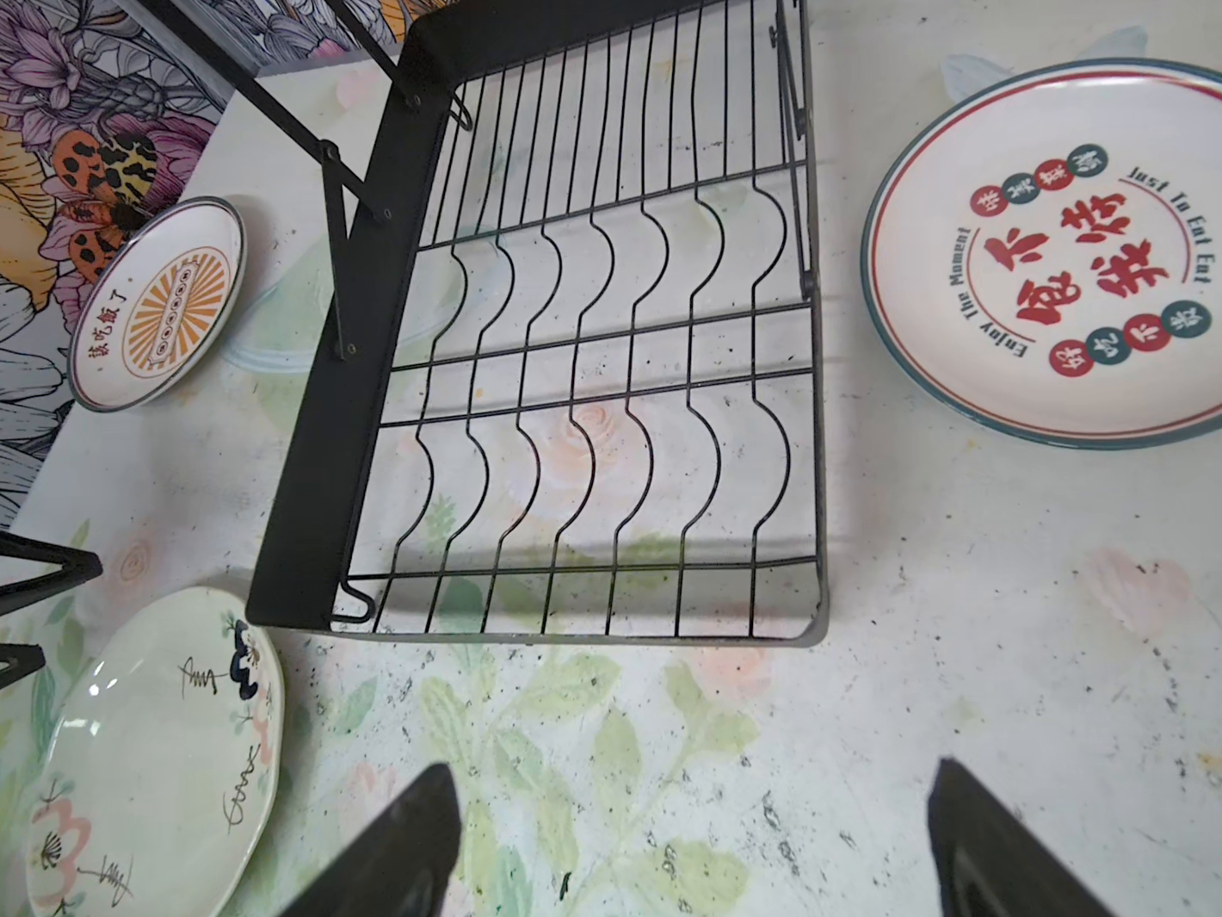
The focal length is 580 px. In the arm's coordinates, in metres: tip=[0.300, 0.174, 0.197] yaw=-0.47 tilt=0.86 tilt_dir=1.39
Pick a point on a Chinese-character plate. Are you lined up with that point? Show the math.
Chinese-character plate: pixel (1118, 227)
Spot straight below the gripper: (817, 727)
Offset right in the picture ≈ 0.164 m
Offset up in the picture ≈ 0.213 m
Picture right, in the arm's axes = (cos(yaw), sin(yaw)) = (cos(-0.47), sin(-0.47)) = (0.892, -0.453)
Picture up, in the arm's axes = (-sin(yaw), cos(yaw)) = (0.453, 0.892)
Move = offset right · picture right + offset up · picture up = 0.164 · (0.892, -0.453) + 0.213 · (0.453, 0.892) = (0.243, 0.116) m
New position = tip + move = (0.300, 0.174) + (0.243, 0.116) = (0.543, 0.290) m
Length of the move = √(0.243² + 0.116²) = 0.269 m
Lined up (within 0.02 m)? 0.269 ≥ 0.02, so no
